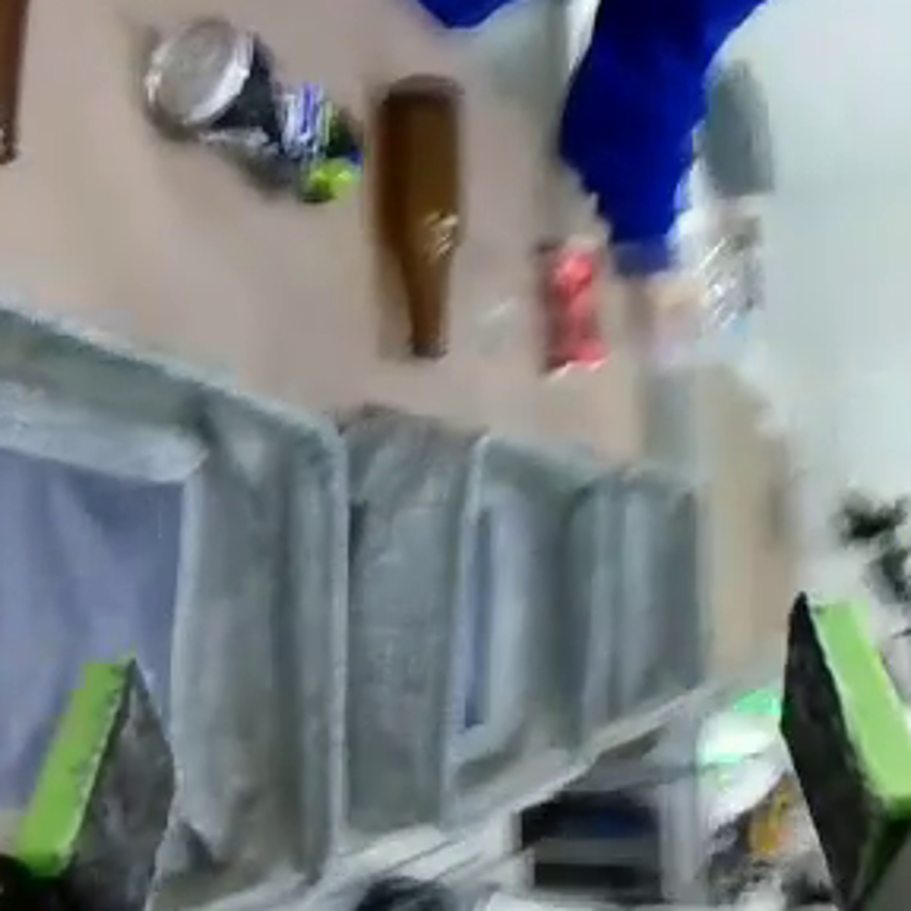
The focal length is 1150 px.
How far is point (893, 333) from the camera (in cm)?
357.8
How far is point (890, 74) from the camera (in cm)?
314.7
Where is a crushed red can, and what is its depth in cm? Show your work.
Position in the image: (570, 264)
Edge pixels: (570, 243), (577, 366)
Span in pixels = √((577 - 570)² + (366 - 243)²) = 123 px
Physical span ≈ 11.1 cm
Depth = focal length × physical span / span in pixels = 1150 × 11.1 / 123 = 103.8 cm
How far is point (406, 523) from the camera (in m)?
0.571
